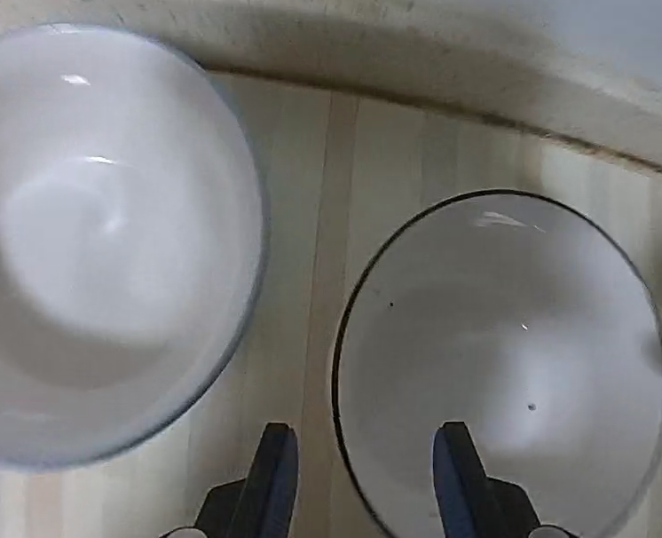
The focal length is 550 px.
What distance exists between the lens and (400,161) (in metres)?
0.215

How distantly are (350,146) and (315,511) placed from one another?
0.138 m

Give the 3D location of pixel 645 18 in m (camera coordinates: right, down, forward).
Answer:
(0.140, -0.116, 0.198)

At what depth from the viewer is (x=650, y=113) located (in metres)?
0.236

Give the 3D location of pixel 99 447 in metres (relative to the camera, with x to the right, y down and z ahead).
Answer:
(-0.057, 0.042, 0.119)

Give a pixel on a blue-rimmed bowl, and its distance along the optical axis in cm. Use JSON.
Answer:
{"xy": [59, 244], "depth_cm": 17.7}

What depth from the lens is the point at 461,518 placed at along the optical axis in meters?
0.086

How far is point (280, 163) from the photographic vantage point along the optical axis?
7.97 inches

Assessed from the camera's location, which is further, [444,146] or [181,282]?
[444,146]

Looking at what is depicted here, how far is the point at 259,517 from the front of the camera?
8.6 centimetres

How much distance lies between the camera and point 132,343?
6.94 inches

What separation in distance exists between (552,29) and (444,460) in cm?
19.6

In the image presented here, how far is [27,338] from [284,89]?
13.4 centimetres

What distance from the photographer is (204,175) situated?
0.156 m

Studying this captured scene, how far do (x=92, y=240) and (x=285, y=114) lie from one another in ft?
0.286

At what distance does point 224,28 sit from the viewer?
0.645 ft

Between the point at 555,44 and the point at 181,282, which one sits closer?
the point at 181,282

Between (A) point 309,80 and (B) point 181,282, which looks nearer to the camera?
(B) point 181,282
